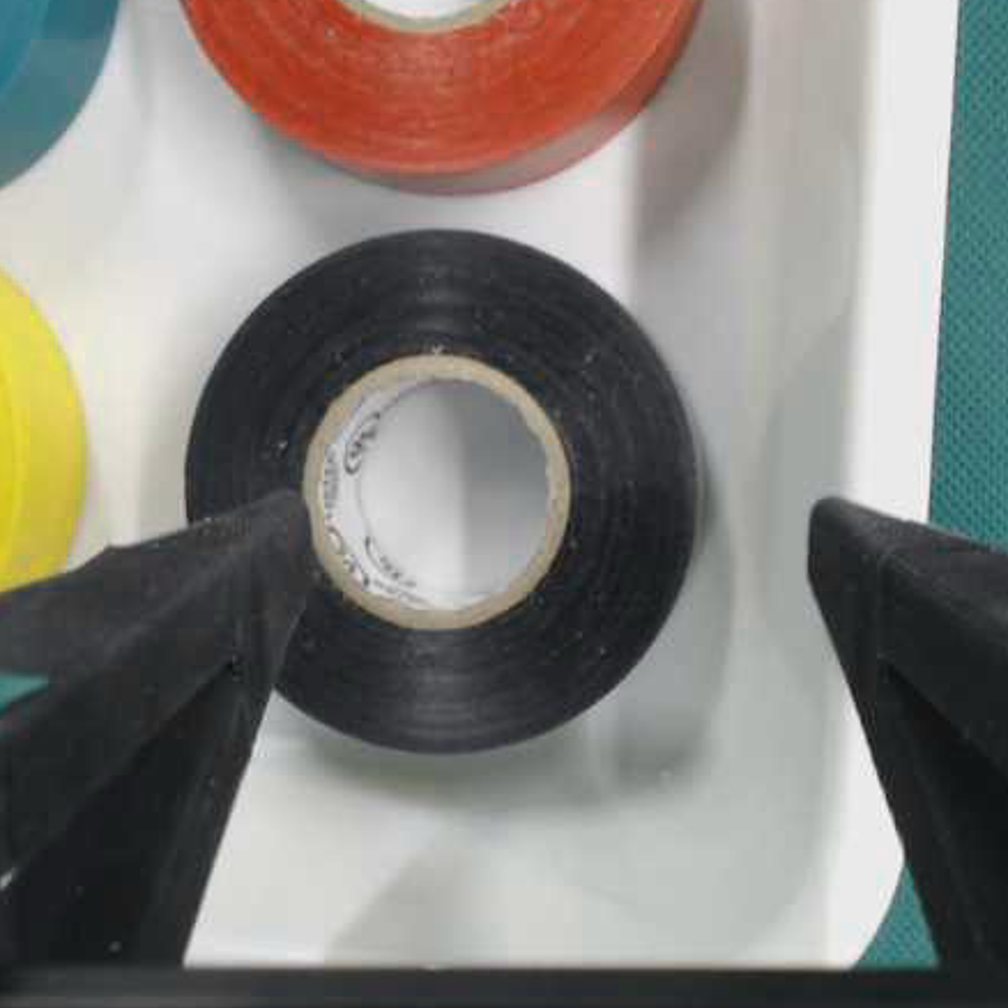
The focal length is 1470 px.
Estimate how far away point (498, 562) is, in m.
0.215
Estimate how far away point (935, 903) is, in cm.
13.3
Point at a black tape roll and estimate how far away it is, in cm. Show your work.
Location: (399, 675)
Edge pixels: (331, 256), (570, 717)
Size in the image = √((570 − 331)² + (717 − 256)²) = 519 px
True size ≈ 7.0 cm
Depth = focal length × true size ÷ size in the image = 1470 × 7.0 ÷ 519 = 19.8 cm
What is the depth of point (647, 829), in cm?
20.8
